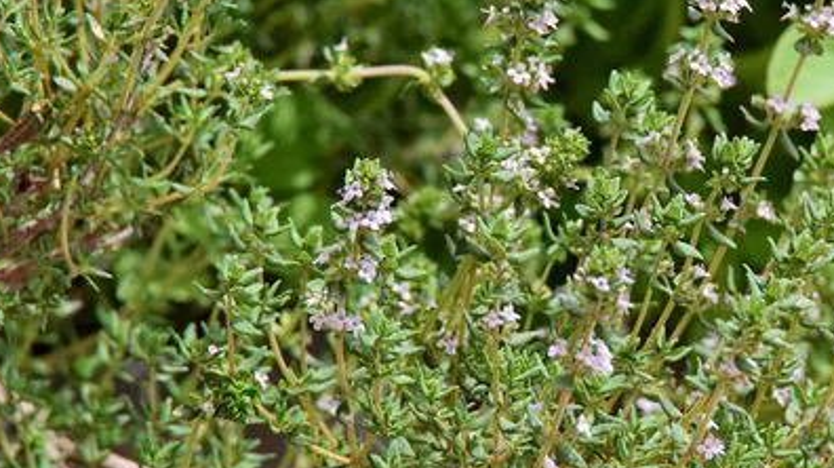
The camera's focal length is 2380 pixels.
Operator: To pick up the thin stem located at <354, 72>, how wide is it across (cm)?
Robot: 0.2 cm.
